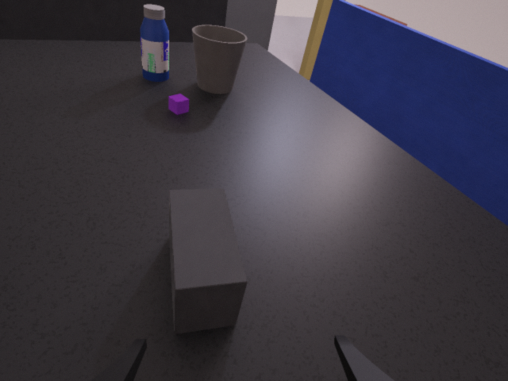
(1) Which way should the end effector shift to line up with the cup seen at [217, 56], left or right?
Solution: Left, that's it.
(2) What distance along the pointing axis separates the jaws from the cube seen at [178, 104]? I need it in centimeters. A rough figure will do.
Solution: 33 cm ahead.
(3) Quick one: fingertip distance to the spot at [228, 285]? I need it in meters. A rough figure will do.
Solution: Close to 0.04 m.
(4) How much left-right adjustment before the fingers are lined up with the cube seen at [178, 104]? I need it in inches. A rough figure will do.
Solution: 4 in left, roughly.
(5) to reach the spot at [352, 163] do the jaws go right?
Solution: Yep.
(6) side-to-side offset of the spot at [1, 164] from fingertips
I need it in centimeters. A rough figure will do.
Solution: Just about 25 cm left.
